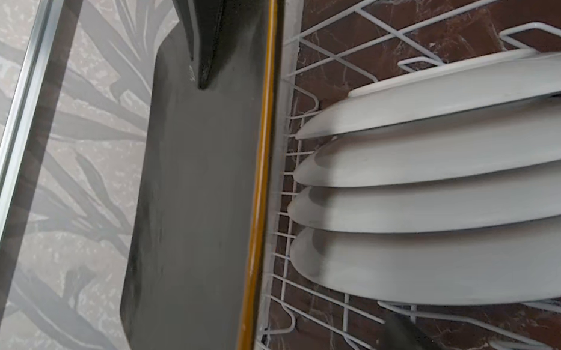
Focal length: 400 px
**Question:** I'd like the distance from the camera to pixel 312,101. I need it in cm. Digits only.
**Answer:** 60.6

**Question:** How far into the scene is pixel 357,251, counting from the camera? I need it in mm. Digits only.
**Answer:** 233

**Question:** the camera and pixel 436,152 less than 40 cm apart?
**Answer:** yes

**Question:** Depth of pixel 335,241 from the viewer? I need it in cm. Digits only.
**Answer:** 24.5

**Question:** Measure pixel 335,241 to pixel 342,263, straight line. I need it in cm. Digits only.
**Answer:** 1.3

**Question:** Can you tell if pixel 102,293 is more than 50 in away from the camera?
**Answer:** no

